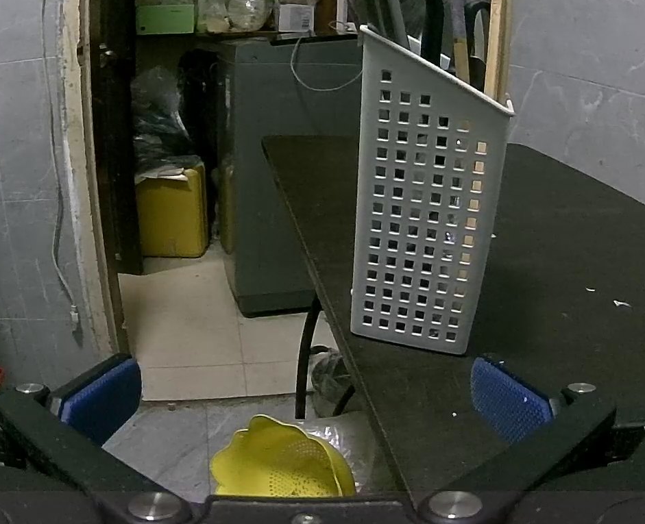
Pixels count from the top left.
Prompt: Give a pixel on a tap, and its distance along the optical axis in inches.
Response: I can't find the tap in this picture.

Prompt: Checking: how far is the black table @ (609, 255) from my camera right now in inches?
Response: 17.2 in

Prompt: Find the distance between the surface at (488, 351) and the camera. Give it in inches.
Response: 11.7 in

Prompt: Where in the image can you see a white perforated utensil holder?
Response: (427, 201)

